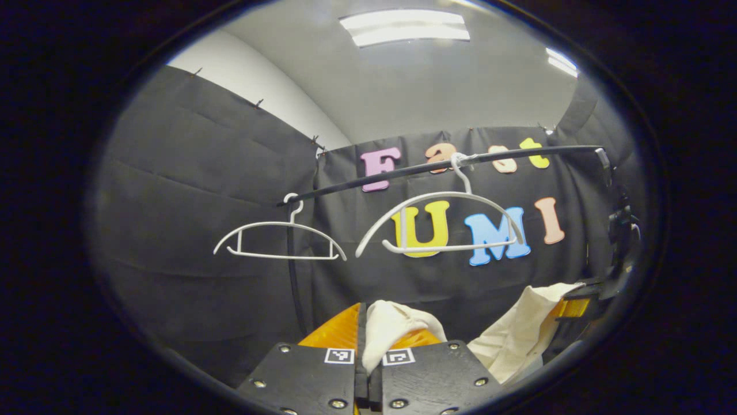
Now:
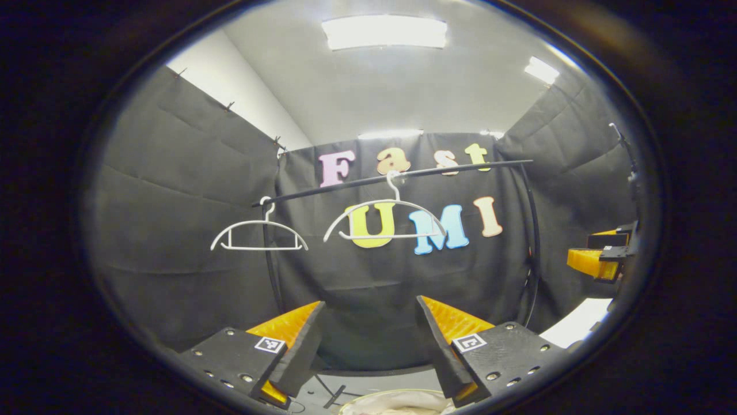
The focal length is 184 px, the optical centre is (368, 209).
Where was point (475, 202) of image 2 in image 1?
[537, 203]
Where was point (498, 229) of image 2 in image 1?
[561, 235]
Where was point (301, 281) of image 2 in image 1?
[338, 293]
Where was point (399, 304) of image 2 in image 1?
[449, 322]
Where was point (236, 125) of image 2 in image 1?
[267, 123]
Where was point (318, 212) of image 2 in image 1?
[361, 216]
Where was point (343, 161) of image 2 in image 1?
[387, 159]
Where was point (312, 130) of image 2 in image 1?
[353, 131]
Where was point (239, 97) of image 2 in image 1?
[269, 97]
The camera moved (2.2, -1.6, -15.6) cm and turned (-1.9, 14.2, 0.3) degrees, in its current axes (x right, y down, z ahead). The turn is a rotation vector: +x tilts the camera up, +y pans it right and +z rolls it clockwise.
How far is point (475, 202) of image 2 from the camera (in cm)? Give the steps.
In image 1: (537, 203)
Lens distortion: too large to triangulate
Estimated depth ≈ 103.1 cm
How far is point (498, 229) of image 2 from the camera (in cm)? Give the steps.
In image 1: (561, 235)
Lens distortion: too large to triangulate
Estimated depth ≈ 91.6 cm
